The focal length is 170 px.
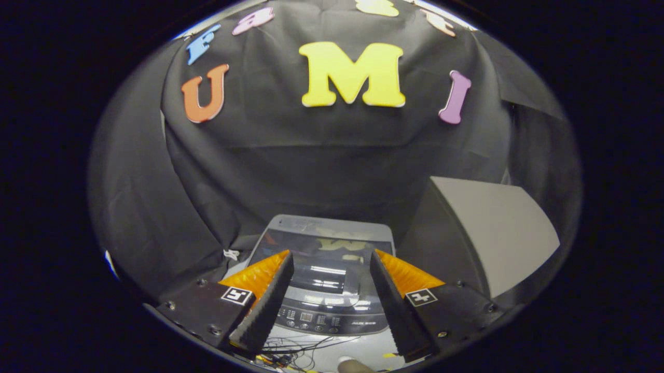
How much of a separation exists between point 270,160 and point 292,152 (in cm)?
6.4

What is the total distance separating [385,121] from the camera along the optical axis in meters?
0.320

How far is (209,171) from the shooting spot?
15.56 inches

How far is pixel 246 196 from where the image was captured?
0.427 meters

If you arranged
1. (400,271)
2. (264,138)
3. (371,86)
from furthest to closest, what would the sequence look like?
(264,138) > (371,86) > (400,271)

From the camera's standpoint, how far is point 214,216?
17.20 inches

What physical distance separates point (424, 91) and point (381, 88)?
0.104 m

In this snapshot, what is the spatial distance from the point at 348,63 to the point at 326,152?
23.2cm

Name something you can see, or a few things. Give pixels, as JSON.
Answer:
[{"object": "washing machine", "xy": [323, 280]}]

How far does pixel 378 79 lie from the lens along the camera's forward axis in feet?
0.837

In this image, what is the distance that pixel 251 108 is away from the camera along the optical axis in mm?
297

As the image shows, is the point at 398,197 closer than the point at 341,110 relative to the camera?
No

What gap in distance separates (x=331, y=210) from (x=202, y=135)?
0.448 m

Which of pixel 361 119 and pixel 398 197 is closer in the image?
pixel 361 119

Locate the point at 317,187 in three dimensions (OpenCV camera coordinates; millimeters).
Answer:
(-49, -2, 414)

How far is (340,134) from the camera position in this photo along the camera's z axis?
1.116ft

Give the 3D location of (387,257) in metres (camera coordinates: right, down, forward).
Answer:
(0.046, 0.073, 0.136)

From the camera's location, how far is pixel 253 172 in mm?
395
